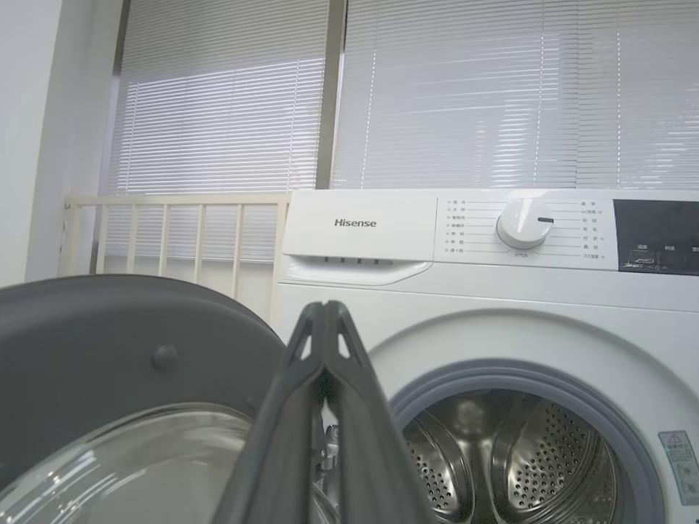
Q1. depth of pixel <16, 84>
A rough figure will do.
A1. 30 inches

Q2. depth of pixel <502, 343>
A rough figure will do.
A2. 16 inches

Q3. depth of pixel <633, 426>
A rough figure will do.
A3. 15 inches

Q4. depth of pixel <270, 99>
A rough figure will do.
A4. 45 inches

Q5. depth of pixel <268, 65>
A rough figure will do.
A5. 45 inches

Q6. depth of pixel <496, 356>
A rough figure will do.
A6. 16 inches

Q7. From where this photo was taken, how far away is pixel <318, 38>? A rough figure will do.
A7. 44 inches

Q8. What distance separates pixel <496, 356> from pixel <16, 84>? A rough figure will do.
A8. 47 inches

